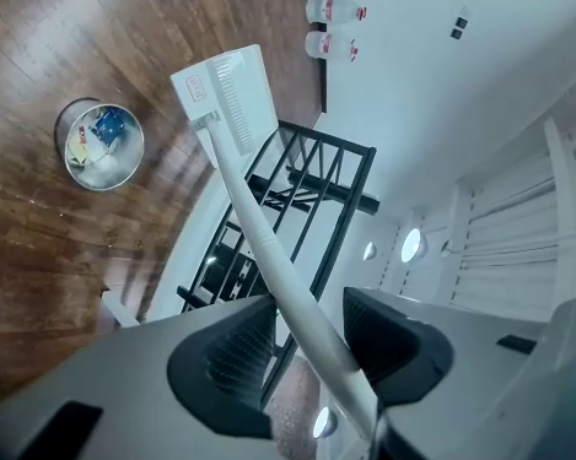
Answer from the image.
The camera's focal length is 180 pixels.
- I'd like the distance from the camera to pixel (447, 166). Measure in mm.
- 2163 millimeters
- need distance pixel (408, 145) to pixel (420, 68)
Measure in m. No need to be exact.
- 1.28 meters
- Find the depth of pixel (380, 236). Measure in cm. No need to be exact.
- 423 centimeters
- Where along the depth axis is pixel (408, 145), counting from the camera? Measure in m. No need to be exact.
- 2.25 meters
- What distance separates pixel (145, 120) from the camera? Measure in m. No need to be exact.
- 0.65 meters
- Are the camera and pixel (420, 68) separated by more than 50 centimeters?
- yes
